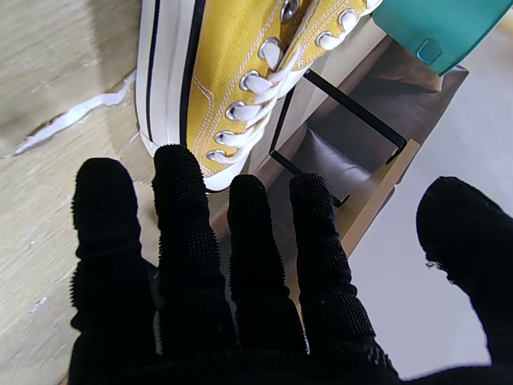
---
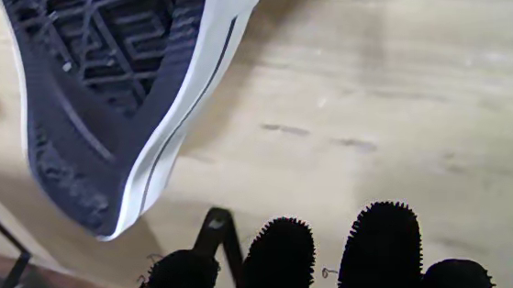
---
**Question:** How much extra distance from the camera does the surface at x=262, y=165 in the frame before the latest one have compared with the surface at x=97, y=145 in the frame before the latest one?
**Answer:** 35.5 cm

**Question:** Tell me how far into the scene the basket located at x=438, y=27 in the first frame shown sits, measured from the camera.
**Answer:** 38.0 cm

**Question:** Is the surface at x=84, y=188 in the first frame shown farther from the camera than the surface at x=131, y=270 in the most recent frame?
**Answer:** nope

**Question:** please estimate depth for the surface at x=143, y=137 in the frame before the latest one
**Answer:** 17.4 cm

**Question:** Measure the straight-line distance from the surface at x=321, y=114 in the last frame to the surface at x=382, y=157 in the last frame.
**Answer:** 3.5 cm

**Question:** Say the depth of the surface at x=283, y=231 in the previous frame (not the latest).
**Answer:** 50.4 cm

